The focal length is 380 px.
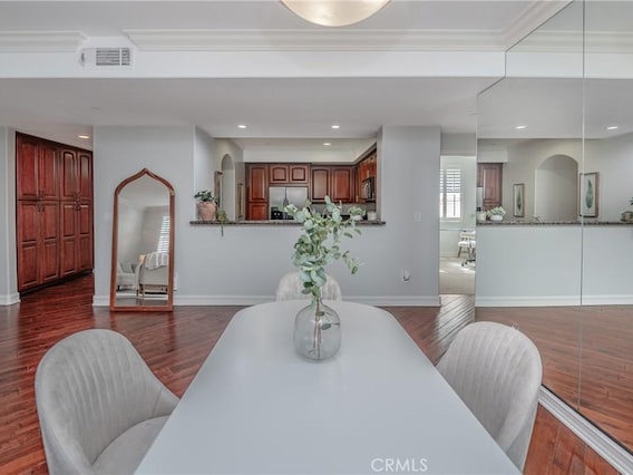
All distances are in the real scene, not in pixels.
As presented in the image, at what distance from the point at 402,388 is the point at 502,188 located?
9.41 ft

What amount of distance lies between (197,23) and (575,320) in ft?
11.0

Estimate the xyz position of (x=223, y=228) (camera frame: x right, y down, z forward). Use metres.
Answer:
(-1.16, -0.12, 4.63)

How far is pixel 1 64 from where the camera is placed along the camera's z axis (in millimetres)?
2843

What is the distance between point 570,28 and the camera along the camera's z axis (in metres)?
2.51

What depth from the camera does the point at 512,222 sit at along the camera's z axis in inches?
134

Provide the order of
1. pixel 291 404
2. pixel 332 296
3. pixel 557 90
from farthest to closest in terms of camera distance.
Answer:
pixel 557 90
pixel 332 296
pixel 291 404

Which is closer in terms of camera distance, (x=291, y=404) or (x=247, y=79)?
(x=291, y=404)

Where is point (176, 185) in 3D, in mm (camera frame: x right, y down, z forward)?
(-1737, -642, 4602)

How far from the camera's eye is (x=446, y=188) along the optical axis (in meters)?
8.59

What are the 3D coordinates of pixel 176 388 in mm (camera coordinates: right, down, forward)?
(-935, 1007, 2476)

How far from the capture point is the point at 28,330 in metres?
3.66

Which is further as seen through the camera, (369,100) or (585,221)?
(369,100)

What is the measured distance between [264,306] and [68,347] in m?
0.99

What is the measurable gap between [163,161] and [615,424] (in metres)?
4.73

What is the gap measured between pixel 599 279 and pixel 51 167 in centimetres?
662

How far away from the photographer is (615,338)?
2598 millimetres

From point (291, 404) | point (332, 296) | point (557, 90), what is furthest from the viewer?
point (557, 90)

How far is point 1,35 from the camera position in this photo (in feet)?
8.86

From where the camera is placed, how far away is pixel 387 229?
4.67 meters

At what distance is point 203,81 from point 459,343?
8.86ft

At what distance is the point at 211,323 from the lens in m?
3.89

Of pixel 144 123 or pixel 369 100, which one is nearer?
pixel 369 100
